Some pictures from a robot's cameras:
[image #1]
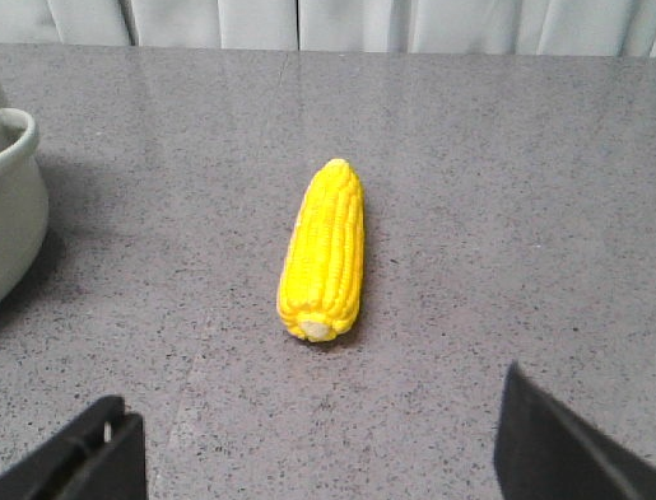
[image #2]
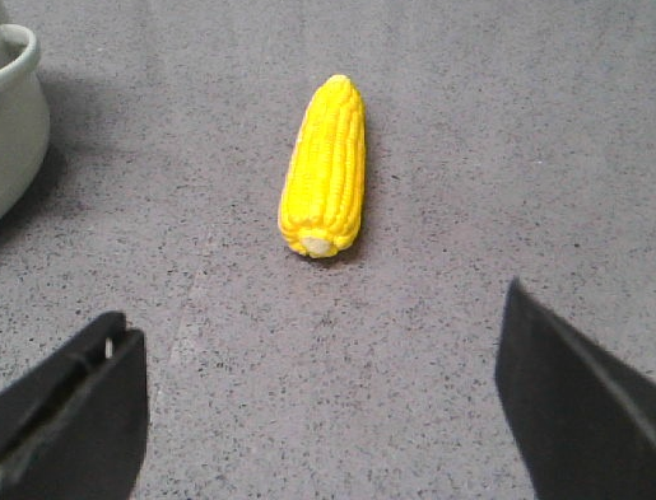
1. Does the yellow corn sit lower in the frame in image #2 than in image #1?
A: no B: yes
A: no
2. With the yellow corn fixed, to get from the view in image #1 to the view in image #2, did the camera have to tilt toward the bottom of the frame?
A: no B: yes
B: yes
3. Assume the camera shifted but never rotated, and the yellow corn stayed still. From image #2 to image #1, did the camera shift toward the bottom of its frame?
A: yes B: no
B: no
